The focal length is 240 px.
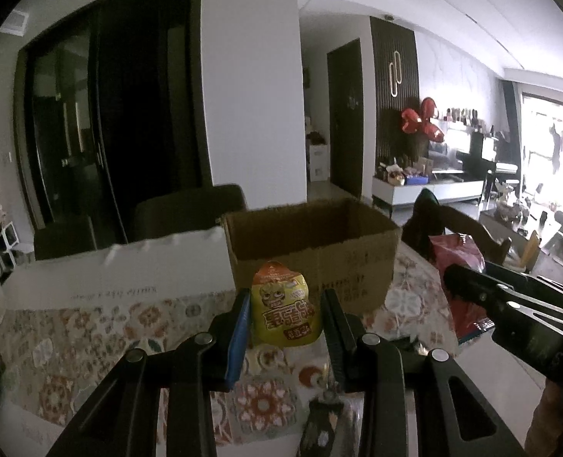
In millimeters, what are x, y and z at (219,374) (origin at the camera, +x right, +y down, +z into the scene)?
(-20, 46, 62)

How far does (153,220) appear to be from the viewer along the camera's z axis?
66.6cm

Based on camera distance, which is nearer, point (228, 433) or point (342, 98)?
point (228, 433)

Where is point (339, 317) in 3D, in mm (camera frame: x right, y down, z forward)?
(24, 36, 90)

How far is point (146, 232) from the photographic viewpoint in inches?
25.97

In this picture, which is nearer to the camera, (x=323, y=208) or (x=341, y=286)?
(x=341, y=286)

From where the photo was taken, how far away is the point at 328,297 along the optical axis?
11.0 cm

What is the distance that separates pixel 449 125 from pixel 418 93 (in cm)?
68.4

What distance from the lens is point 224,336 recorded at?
7.9cm

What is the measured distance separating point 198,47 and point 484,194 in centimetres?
398.2

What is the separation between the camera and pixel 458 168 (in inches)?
105.93

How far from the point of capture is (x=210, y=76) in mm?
1096

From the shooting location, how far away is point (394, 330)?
316 mm

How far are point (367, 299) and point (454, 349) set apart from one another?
172 mm

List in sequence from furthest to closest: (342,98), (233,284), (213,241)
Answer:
(342,98) > (213,241) > (233,284)

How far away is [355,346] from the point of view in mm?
72

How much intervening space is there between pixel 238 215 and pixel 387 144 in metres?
2.535

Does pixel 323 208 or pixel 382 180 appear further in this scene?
pixel 382 180

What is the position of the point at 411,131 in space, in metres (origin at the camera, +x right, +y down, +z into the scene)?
(1.452, -1.108, 2.221)

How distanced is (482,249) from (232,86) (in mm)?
1378

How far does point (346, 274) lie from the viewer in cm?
29.7

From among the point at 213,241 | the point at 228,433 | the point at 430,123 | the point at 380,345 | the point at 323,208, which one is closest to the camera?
the point at 380,345

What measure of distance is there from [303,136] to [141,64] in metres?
1.205
